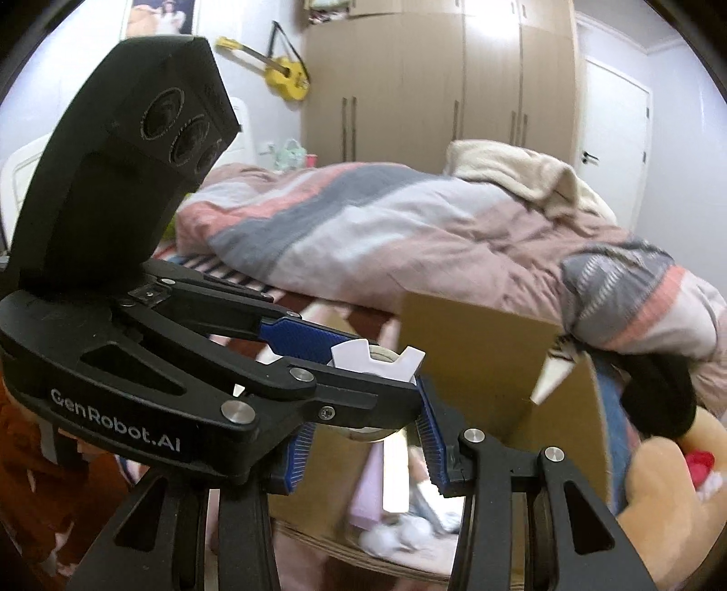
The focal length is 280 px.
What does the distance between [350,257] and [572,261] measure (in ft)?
1.263

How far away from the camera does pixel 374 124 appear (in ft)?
5.896

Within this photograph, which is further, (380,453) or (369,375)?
(380,453)

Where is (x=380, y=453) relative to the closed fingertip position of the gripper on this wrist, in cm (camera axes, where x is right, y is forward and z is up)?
(1.6, 10.8, -9.8)

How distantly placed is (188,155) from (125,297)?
0.193ft

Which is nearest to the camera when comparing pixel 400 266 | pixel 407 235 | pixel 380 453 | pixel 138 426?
pixel 138 426

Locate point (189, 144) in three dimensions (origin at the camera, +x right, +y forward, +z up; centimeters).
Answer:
(-6.5, 7.7, 6.3)

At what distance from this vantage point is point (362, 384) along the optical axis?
87mm

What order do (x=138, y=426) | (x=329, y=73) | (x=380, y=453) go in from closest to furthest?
(x=138, y=426) < (x=380, y=453) < (x=329, y=73)

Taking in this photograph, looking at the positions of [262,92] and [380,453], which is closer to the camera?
[380,453]

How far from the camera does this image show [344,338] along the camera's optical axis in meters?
0.130

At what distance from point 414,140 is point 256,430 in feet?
7.155

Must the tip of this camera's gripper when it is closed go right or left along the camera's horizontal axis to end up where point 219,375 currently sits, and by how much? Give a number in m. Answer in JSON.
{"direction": "left", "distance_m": 0.037}

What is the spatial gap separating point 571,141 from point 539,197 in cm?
149.5

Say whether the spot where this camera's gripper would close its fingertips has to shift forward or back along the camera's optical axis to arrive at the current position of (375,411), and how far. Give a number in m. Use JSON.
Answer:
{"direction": "back", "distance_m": 0.037}

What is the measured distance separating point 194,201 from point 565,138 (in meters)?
2.204

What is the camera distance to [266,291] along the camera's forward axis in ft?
1.835

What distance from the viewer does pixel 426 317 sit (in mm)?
218

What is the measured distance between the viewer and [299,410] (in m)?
0.068

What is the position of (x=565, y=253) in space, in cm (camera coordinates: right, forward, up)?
(38.4, 42.1, 10.8)

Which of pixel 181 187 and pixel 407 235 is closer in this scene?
pixel 181 187

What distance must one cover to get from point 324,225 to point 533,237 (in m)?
0.495

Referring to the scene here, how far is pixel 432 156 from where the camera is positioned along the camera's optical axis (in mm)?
1792

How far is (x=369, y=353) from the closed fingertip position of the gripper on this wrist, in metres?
0.021

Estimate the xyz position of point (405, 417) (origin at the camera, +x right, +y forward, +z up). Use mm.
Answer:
(16, 99, -40)

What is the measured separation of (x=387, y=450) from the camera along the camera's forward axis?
22.9 cm

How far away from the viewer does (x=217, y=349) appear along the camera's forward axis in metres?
0.067
